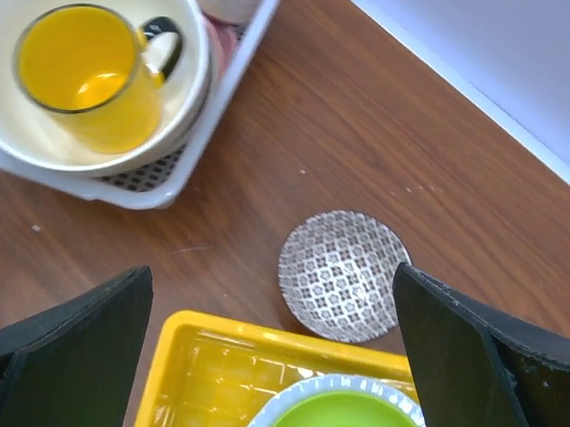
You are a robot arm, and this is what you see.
How far is the yellow mug laterally from where the fingertips are? Give it in cm. Round it. Answer in JSON. Count right as positive.
Answer: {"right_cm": -16}
The patterned saucer seen at (340,257) is how far from the camera? Give it in cm. Round it. Answer in JSON.
Answer: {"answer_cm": 38}
What is the forward (approach-axis) distance from the jaw tips to the yellow mug? Give it in cm. Round it. Answer in JSON.
Answer: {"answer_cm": 25}
The patterned saucer seen at (340,257) on the left side of the tool? Answer in JSON.
Answer: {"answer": false}
